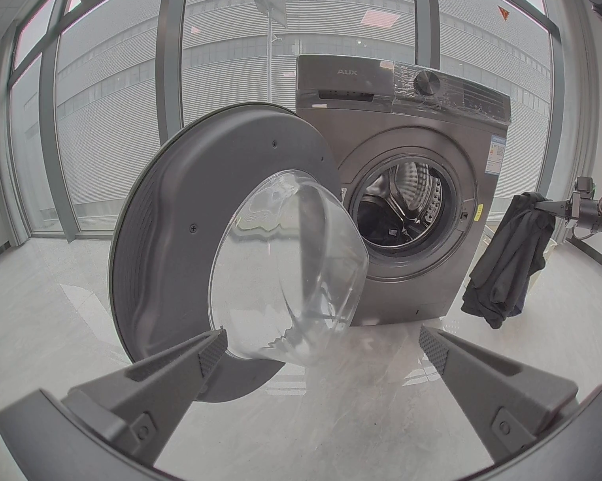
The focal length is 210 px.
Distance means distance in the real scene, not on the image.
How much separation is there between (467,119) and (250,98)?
1.064 m

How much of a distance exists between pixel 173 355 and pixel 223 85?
52.57 inches

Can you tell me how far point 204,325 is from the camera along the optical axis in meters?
0.190

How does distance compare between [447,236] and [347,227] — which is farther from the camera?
[447,236]

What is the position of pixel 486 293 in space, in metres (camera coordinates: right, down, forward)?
(0.379, 0.117, 0.320)

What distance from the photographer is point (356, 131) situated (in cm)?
40.6

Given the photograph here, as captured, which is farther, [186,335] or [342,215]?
[342,215]

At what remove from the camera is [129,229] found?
13.3cm

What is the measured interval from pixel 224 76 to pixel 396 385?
160.9 cm

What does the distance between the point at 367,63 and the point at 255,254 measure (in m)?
0.445

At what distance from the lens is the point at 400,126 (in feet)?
1.273

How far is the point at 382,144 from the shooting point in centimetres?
42.2

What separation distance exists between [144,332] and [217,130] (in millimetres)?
181

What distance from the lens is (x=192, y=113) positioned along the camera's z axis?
1.027m

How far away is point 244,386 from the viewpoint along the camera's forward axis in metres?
0.265

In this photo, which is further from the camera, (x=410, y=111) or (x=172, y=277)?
(x=410, y=111)

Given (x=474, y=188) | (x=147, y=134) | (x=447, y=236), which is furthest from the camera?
(x=147, y=134)

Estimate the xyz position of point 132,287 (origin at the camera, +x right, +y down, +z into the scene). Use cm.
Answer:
(-13.8, 4.0, 14.1)

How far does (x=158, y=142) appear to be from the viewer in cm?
101.0

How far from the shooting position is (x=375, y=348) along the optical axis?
0.640 meters

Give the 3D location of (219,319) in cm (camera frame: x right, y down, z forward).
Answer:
(-8.7, 8.4, 20.5)

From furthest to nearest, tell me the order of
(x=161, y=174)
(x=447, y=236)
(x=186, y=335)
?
(x=447, y=236)
(x=186, y=335)
(x=161, y=174)

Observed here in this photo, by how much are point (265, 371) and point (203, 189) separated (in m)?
0.305
